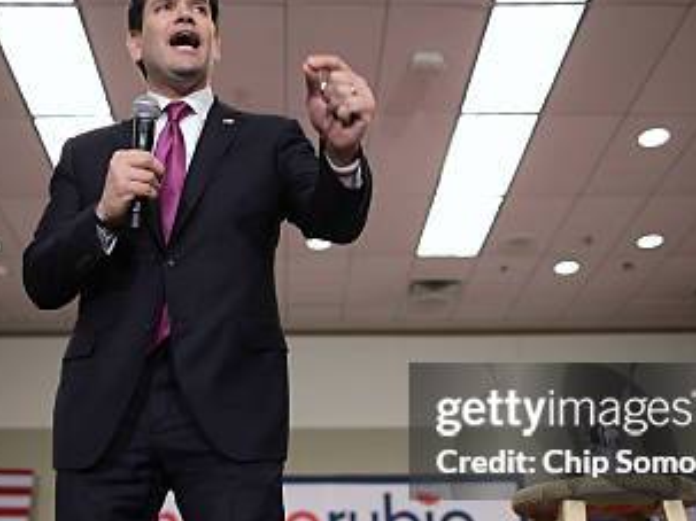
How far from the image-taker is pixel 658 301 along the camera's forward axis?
919cm

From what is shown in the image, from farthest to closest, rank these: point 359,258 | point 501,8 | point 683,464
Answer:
1. point 359,258
2. point 683,464
3. point 501,8

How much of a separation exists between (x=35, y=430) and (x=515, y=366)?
500 centimetres

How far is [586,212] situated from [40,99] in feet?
13.8

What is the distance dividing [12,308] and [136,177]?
27.5 feet

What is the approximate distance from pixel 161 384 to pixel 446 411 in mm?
8046

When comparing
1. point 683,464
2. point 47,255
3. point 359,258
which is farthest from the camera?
point 359,258

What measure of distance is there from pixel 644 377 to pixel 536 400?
1.14 m

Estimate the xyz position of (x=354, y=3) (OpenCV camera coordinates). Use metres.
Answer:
(0.03, -1.38, 4.92)

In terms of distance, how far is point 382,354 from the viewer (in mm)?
9732

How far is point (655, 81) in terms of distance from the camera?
5.69 metres

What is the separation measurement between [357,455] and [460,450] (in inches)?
50.8

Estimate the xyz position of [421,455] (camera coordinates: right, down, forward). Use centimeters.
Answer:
(73, 197, 916)

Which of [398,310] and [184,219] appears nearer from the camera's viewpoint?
[184,219]

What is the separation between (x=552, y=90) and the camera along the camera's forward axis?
5723 millimetres

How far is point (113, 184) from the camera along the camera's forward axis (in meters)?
1.10

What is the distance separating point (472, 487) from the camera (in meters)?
9.11

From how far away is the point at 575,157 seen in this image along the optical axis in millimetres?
6501

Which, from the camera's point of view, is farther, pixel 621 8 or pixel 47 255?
pixel 621 8

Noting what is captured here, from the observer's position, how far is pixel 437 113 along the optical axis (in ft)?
19.5

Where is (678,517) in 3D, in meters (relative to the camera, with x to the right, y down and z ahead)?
(0.73, 0.57, 2.06)

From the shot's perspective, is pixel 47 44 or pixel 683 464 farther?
pixel 683 464

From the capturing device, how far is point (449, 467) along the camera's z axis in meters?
8.85
